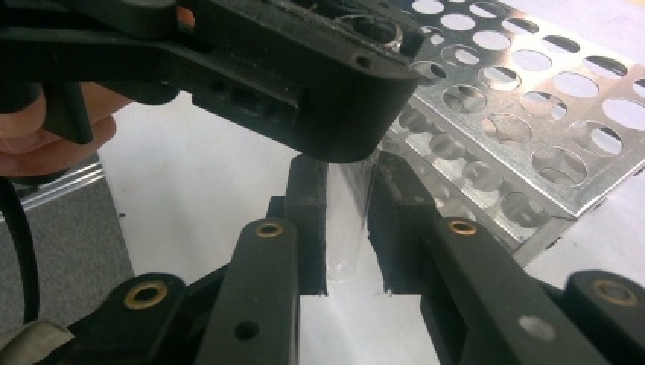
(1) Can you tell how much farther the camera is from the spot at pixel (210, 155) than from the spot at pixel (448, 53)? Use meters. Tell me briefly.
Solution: Looks like 0.066 m.
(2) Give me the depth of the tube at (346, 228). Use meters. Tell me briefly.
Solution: Approximately 0.093 m.
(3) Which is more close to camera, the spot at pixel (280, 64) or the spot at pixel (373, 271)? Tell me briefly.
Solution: The spot at pixel (280, 64) is closer.
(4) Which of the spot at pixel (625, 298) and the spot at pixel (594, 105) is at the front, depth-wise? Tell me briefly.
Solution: The spot at pixel (625, 298) is closest.
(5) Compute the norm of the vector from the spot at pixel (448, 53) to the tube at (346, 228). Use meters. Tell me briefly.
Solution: They're about 0.121 m apart.
